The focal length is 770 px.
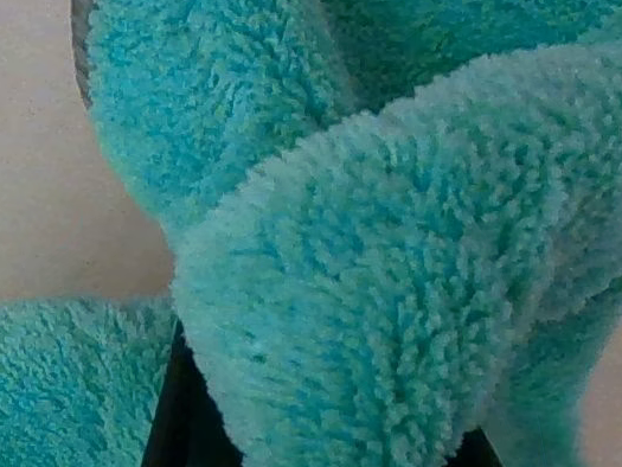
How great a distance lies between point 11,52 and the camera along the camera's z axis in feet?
0.589

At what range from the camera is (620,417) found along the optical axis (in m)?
0.186

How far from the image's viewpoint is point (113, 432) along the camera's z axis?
11.3 cm

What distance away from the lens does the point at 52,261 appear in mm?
159

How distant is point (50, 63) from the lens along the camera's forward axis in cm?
18.2

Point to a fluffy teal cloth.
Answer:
(377, 226)
